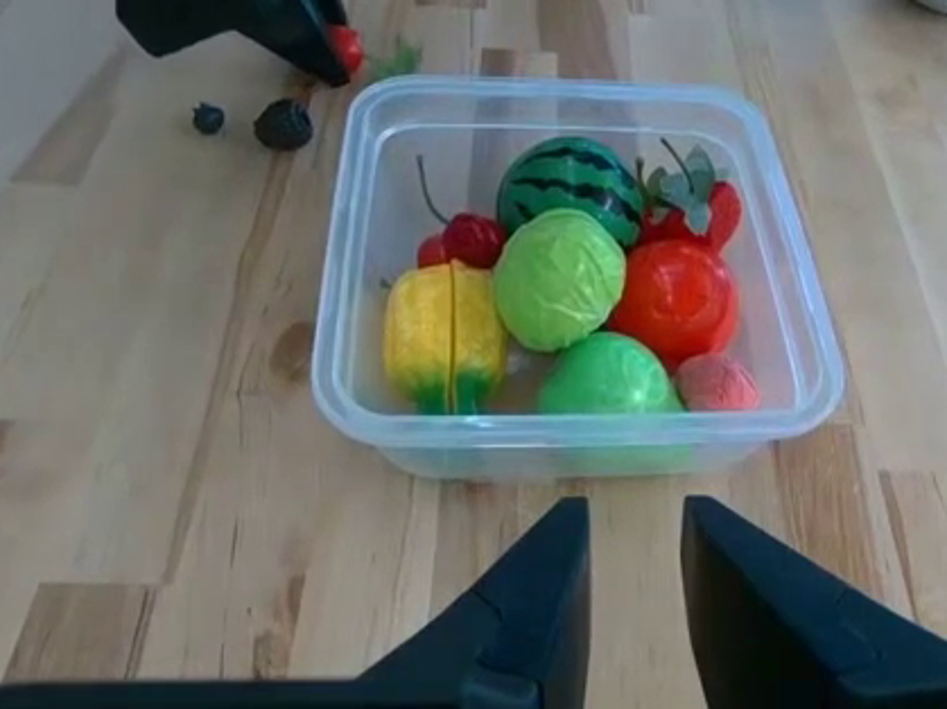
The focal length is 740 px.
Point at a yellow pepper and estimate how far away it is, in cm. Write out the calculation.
Position in the image: (444, 339)
Edges: (385, 336), (505, 336)
Apparent size = 505 − 385 = 120 px
Actual size ≈ 4.4 cm
Depth = focal length × actual size / apparent size = 740 × 4.4 / 120 = 27.1 cm
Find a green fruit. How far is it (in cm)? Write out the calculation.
Position in the image: (559, 265)
Edges: (499, 317), (614, 240)
Apparent size = √((614 − 499)² + (317 − 240)²) = 138 px
Actual size ≈ 4.9 cm
Depth = focal length × actual size / apparent size = 740 × 4.9 / 138 = 26.3 cm
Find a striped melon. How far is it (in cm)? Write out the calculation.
Position in the image: (570, 172)
Edges: (501, 181), (641, 195)
Apparent size = √((641 − 501)² + (195 − 181)²) = 141 px
Actual size ≈ 5.7 cm
Depth = focal length × actual size / apparent size = 740 × 5.7 / 141 = 29.9 cm
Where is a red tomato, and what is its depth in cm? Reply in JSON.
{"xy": [676, 312], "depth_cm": 28.4}
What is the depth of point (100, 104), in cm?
38.0
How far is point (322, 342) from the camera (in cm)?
23.3
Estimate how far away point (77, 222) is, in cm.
33.6
